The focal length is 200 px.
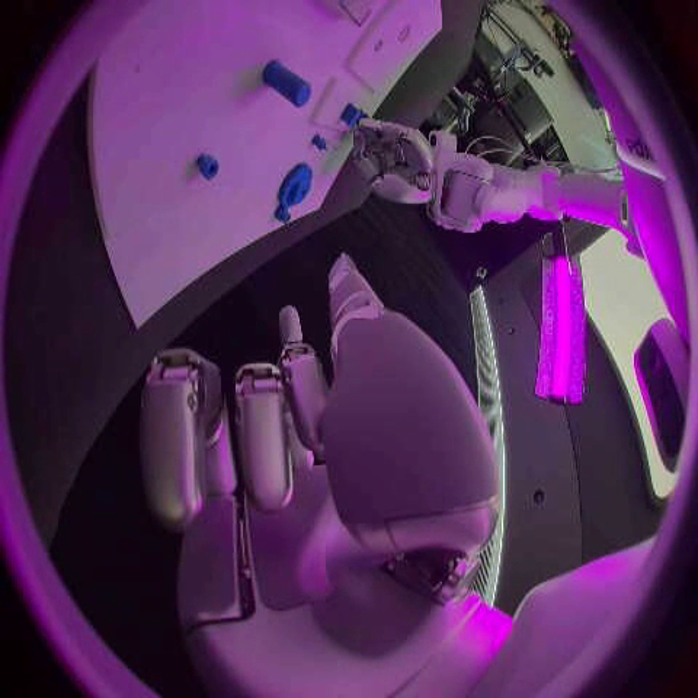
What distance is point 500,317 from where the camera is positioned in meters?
1.728

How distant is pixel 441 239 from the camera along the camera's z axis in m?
2.177

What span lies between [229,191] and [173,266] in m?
0.084

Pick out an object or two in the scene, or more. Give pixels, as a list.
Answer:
- cylinder [287,82]
- board [189,87]

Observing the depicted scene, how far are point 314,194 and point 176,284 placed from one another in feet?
0.914

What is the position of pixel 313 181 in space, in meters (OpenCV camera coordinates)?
(-0.053, -0.233, 0.291)

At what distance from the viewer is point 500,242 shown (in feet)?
6.330

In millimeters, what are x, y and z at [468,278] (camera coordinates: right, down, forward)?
(1659, -748, 2232)

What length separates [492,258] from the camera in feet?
6.704

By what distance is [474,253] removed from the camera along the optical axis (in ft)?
6.922

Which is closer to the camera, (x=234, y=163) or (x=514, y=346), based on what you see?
(x=234, y=163)

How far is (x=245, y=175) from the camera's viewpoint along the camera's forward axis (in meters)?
0.157

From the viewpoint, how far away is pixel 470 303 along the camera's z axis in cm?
226.1

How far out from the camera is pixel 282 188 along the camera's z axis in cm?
22.8

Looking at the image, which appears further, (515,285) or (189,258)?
(515,285)

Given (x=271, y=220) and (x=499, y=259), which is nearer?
(x=271, y=220)

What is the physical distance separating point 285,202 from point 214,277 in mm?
139

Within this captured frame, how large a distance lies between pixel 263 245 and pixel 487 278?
282.8 cm
